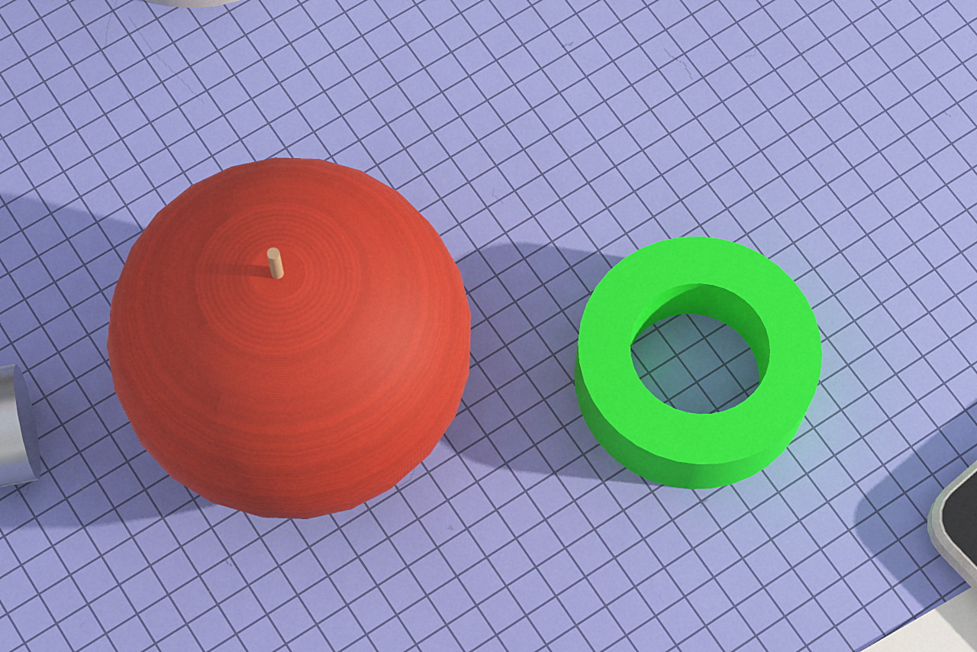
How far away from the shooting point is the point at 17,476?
0.47m

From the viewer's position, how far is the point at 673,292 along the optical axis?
1.612 ft

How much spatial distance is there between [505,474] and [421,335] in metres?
0.07

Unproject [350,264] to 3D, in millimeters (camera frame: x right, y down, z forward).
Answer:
(-28, -13, 433)

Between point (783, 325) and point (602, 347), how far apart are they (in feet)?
0.14

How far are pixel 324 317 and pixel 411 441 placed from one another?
3.6cm

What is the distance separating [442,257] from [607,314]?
0.169ft

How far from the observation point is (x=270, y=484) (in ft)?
1.44

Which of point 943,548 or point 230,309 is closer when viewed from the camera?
point 230,309

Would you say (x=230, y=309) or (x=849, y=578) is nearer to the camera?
(x=230, y=309)

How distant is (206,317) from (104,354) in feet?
0.26

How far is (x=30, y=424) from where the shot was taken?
0.48 meters

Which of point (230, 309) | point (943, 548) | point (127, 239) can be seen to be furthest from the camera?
point (127, 239)

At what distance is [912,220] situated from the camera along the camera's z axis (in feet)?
1.69

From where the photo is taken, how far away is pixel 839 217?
0.52m

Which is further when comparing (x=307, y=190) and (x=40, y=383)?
(x=40, y=383)

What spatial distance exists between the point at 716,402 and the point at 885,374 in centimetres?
4.1

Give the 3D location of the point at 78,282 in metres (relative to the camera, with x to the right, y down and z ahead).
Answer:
(-0.098, -0.011, 0.507)

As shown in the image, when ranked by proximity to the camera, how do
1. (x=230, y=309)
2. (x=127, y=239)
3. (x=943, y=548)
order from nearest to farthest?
(x=230, y=309), (x=943, y=548), (x=127, y=239)

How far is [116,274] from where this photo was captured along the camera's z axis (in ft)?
1.67

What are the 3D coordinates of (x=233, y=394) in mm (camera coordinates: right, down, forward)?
(-51, 14, 427)

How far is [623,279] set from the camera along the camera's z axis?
488mm

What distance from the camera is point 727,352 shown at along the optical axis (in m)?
0.50
